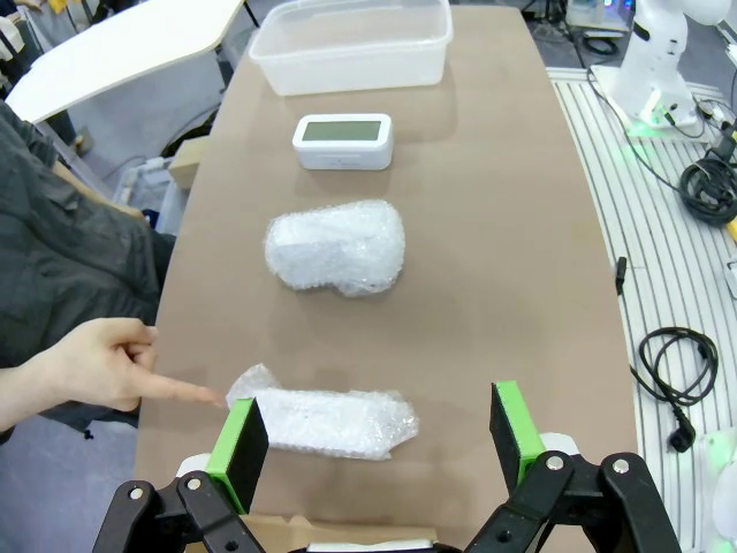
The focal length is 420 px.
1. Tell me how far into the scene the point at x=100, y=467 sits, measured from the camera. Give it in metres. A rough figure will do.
1.36 m
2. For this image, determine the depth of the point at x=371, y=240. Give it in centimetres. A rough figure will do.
43 cm
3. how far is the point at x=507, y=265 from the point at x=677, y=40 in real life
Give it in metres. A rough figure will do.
0.59 m
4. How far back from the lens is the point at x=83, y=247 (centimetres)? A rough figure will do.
50 cm
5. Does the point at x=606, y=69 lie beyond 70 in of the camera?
No
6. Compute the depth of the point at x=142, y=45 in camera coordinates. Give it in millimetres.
942 mm
